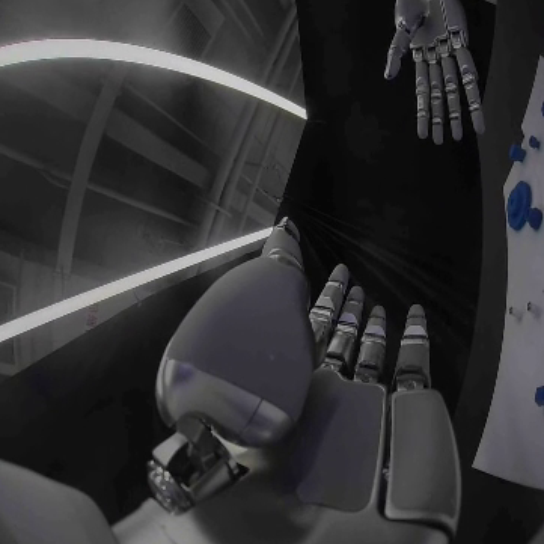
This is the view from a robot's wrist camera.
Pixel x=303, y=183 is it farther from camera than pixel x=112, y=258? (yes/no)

No

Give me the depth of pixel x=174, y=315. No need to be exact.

0.7 m

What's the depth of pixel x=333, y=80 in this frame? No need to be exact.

0.9 m

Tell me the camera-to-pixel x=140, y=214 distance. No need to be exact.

1.9 m

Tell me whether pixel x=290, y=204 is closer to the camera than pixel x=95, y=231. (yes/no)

Yes

